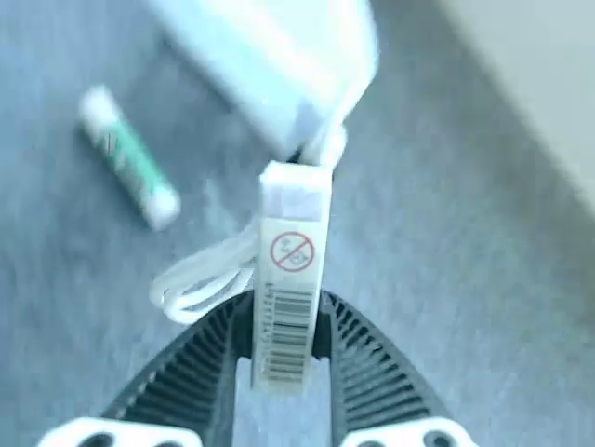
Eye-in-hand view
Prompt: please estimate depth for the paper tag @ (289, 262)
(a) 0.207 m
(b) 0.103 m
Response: (b) 0.103 m

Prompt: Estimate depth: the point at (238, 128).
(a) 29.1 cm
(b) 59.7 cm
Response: (a) 29.1 cm

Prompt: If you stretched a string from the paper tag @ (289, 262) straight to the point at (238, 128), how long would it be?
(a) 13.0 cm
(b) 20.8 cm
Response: (b) 20.8 cm

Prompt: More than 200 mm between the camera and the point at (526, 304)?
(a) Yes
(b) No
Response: (a) Yes

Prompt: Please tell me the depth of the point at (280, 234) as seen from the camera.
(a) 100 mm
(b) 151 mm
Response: (a) 100 mm

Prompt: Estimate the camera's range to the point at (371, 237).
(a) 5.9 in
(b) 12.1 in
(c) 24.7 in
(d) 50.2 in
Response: (b) 12.1 in

